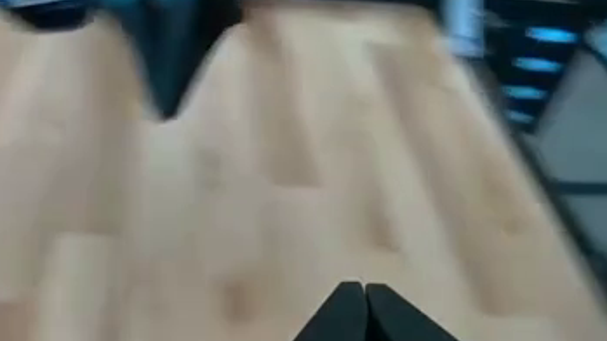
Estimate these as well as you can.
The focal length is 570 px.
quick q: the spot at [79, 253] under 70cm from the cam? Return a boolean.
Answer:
true
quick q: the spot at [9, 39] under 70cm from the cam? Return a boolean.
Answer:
true
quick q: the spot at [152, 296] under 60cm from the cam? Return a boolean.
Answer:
true
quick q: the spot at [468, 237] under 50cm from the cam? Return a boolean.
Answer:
true
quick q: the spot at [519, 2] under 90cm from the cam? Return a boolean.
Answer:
true
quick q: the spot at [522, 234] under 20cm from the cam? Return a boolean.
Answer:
false
